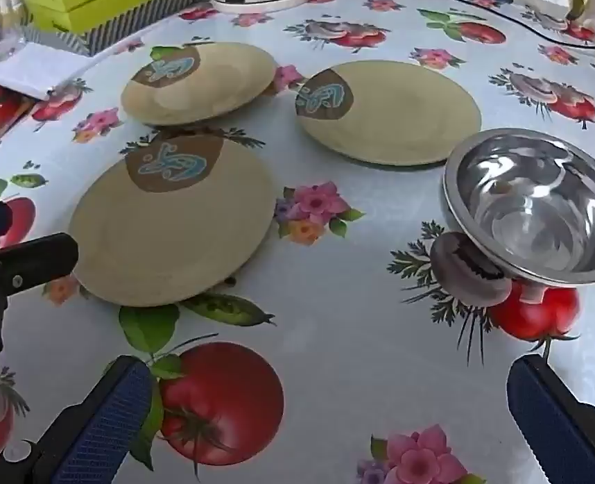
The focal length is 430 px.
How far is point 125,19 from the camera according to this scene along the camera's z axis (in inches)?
19.64

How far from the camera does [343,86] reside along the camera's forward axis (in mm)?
352

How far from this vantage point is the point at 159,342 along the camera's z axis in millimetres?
228

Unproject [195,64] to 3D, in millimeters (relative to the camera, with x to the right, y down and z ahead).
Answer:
(-108, -181, 406)

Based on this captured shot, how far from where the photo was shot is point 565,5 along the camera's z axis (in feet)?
1.530

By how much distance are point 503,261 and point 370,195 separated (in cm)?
11.0

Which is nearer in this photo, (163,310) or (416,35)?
(163,310)

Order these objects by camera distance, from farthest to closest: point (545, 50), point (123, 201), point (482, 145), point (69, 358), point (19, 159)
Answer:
point (545, 50)
point (19, 159)
point (123, 201)
point (482, 145)
point (69, 358)

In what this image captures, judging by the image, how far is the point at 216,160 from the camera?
1.006ft

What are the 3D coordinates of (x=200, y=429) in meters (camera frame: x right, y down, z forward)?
(-0.050, 0.094, 0.196)

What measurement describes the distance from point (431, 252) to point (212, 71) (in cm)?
28.4

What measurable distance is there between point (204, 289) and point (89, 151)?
209mm

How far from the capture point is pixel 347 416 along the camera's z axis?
19.5 cm

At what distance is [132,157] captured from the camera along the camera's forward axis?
31.4 cm

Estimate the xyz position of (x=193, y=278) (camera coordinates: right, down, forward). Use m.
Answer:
(-0.061, 0.021, 0.244)

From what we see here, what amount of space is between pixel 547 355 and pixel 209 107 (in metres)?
0.323

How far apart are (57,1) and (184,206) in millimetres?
441

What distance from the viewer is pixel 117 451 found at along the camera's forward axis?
8.7 cm

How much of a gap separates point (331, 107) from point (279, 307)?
0.179 meters

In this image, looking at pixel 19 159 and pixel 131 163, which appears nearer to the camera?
pixel 131 163

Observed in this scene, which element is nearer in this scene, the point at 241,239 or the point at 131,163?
the point at 241,239

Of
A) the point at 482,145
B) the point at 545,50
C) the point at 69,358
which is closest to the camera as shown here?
the point at 69,358

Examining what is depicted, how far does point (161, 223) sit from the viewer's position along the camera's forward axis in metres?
0.281
